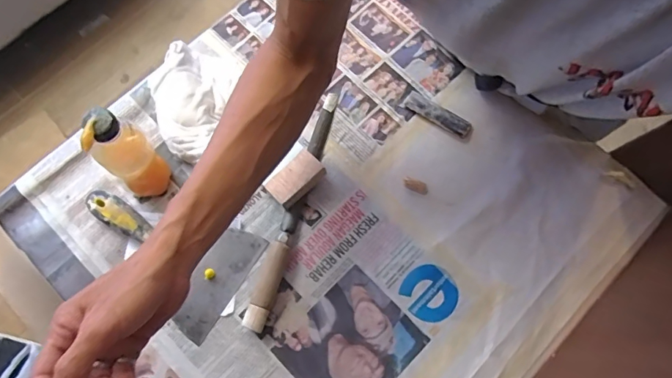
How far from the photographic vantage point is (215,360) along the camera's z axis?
0.50m

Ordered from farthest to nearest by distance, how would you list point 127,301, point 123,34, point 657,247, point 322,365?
point 123,34 > point 657,247 > point 322,365 > point 127,301

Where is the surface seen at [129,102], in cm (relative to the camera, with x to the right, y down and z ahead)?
(-27.9, -11.5, 57.8)

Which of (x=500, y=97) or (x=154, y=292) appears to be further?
(x=500, y=97)

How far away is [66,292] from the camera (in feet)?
1.67

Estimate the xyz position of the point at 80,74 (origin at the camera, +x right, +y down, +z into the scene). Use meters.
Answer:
(-0.897, -0.402, 1.500)

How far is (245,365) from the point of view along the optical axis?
500mm

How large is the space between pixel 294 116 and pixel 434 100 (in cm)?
25.5

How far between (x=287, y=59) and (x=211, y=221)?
17.3cm

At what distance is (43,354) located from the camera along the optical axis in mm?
297

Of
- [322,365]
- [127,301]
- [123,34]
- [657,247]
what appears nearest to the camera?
[127,301]

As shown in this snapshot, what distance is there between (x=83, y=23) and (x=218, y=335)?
5.102 ft

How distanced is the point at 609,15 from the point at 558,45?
56 millimetres

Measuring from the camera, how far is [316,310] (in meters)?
0.52

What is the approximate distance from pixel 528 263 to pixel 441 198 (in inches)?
5.17

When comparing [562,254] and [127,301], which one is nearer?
[127,301]

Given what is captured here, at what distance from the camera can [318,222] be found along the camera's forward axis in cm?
55.3

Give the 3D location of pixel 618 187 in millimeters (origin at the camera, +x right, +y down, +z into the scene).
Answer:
(366, 0, 596)

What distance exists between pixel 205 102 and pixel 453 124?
1.073ft

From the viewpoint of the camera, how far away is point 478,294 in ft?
1.78

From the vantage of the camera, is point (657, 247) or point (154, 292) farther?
point (657, 247)

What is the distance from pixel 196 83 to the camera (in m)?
0.57

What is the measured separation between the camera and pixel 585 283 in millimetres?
551
